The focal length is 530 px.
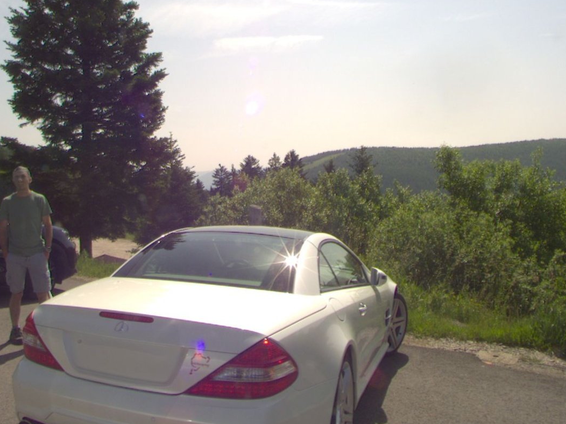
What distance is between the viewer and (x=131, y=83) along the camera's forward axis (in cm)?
1724

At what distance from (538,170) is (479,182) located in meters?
1.69

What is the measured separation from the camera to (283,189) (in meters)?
23.7

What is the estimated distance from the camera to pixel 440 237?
13286 mm

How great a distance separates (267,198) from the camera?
22.4m

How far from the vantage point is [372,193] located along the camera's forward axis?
22820 mm

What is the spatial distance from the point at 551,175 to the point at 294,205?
32.2 ft

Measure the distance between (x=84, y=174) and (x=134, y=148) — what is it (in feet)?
9.29

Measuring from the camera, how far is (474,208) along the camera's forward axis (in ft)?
52.4

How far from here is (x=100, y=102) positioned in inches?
628

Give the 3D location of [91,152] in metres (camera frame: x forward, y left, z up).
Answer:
(17.70, 6.66, 1.99)

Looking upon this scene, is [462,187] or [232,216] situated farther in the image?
[232,216]

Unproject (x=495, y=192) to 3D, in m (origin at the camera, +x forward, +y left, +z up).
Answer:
(16.91, -6.38, 0.61)

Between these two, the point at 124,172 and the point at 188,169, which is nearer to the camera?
the point at 124,172

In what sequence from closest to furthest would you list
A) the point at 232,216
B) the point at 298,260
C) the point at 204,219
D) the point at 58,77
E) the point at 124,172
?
1. the point at 298,260
2. the point at 58,77
3. the point at 124,172
4. the point at 232,216
5. the point at 204,219

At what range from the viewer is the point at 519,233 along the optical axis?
15371mm

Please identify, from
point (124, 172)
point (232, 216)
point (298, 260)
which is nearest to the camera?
point (298, 260)

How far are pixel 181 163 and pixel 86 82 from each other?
14011 mm

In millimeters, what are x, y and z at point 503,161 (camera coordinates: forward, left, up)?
(16977, -6660, 1508)

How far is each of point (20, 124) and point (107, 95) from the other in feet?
13.1

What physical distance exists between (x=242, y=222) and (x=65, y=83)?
11316mm

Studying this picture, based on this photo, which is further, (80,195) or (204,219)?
(204,219)

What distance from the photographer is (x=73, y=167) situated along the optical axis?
1614 cm
